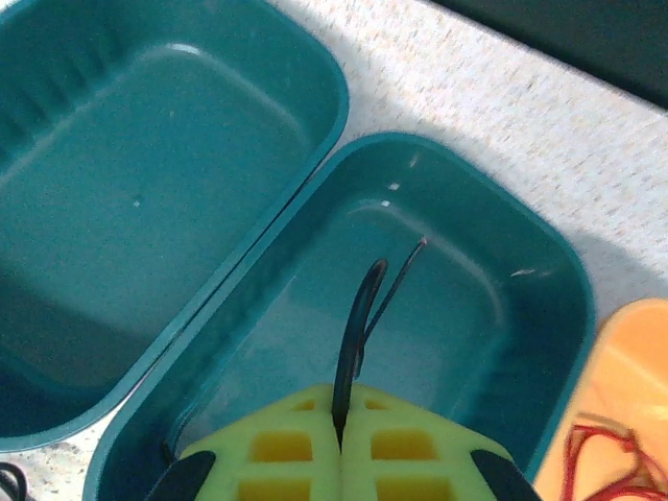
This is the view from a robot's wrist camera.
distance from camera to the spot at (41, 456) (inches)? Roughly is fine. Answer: roughly 8 inches
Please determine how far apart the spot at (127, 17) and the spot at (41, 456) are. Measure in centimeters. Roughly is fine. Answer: roughly 25 centimeters
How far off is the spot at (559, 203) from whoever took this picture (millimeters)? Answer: roughly 307 millimeters
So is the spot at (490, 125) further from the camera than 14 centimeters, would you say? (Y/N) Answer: Y
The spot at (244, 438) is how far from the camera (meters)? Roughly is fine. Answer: roughly 0.07 meters
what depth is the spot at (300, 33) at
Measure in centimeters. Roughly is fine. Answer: roughly 23 centimeters
